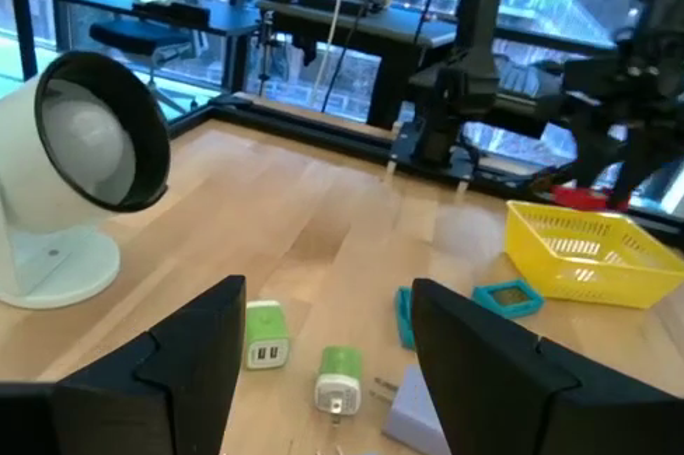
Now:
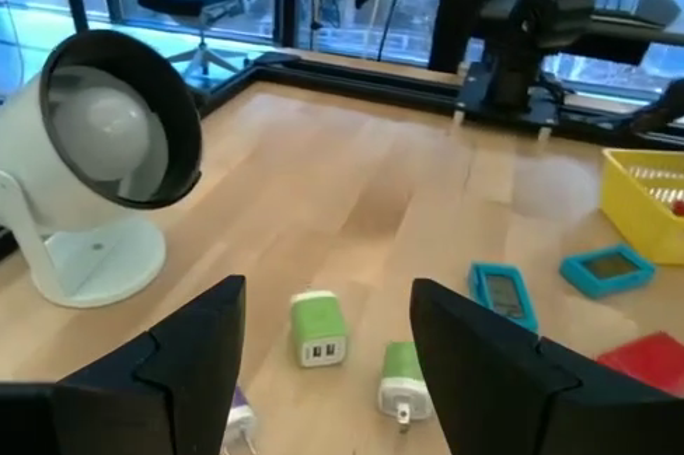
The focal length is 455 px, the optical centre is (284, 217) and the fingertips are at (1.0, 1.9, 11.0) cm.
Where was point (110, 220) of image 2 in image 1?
[78, 222]
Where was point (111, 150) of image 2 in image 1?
[87, 157]
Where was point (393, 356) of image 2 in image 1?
[329, 357]
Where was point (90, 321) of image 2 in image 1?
[41, 322]
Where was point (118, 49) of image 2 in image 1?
[103, 70]
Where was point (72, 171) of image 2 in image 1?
[56, 169]
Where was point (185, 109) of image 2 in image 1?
[157, 130]
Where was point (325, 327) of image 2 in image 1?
[271, 331]
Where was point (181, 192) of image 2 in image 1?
[150, 200]
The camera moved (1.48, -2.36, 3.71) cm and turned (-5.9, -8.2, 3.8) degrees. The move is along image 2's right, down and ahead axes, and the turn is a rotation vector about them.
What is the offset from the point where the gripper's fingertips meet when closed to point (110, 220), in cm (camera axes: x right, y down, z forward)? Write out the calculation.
Same point in image 1: (78, 222)
Lens distortion: small
Without the rotation = (78, 222) rotated by (5.9, 8.2, -3.8) degrees = (151, 187)
Disparity in x = 151 - 110 = 41 px
Pixels from centre = 151 - 284 = -133 px
Depth = (focal length * move right - pixels from centre * move ahead) / disparity = (455 * 1.48 - (-133) * 3.71) / 41 = (673.4 - (-493.43)) / 41 = 1166.83 / 41 = 28.5 cm
Right of the camera = (x - centre x) * depth / focal length = (110 - 284) * 28.5 / 455 = -10.9 cm
Down from the camera = (y - centre y) * depth / focal length = (220 - 217) * 28.5 / 455 = 0.2 cm
From the fingertips = (right, down, depth) - fingertips = (-10.9, 0.2, 28.5) - (1.0, 1.9, 11.0) = (-11.9, -1.7, 17.5) cm
If I closed now, would that point be between the fingertips? no
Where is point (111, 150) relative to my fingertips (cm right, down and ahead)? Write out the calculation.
Same point in image 1: (87, 157)
Lens distortion: small
Without the rotation = (87, 157) rotated by (5.9, 8.2, -3.8) degrees = (153, 124)
Disparity in x = 153 - 111 = 42 px
Pixels from centre = 153 - 284 = -131 px
Depth = (focal length * move right - pixels from centre * move ahead) / disparity = (455 * 1.48 - (-131) * 3.71) / 42 = (673.4 - (-486.01)) / 42 = 1159.41 / 42 = 27.6 cm
Right of the camera = (x - centre x) * depth / focal length = (111 - 284) * 27.6 / 455 = -10.5 cm
Down from the camera = (y - centre y) * depth / focal length = (150 - 217) * 27.6 / 455 = -4.1 cm
From the fingertips = (right, down, depth) - fingertips = (-10.5, -4.1, 27.6) - (1.0, 1.9, 11.0) = (-11.5, -6.0, 16.6) cm
If I closed now, would that point be between the fingertips? no
